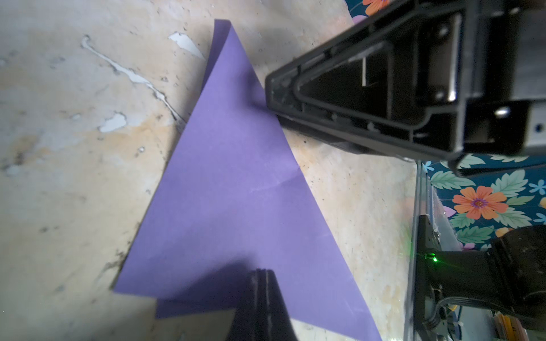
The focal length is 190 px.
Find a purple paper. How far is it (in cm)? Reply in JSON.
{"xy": [234, 218], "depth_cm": 9.6}
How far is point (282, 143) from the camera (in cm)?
13.0
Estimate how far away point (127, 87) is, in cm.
8.4
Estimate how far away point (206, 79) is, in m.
0.11
